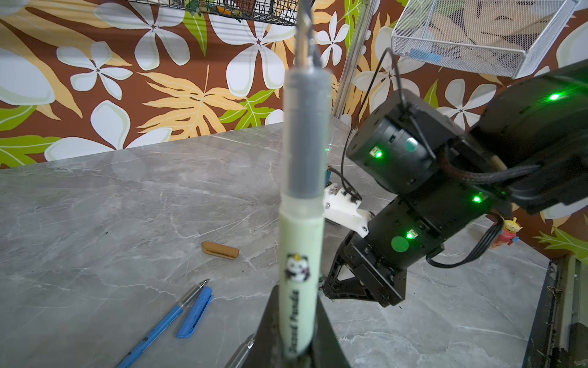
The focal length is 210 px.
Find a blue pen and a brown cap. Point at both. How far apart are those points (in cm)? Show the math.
Blue pen: at (193, 293), depth ≈ 27.9 cm
Brown cap: at (215, 249), depth ≈ 32.6 cm
Gap across the image ≈ 4.3 cm
Depth gap = 32.6 - 27.9 = 4.7 cm
Straight-line distance = √(gap across the image² + depth gap²) = √(4.3² + 4.7²) = 6.4 cm
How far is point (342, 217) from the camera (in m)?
0.237
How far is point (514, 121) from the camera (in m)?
0.149
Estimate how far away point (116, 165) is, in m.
0.432
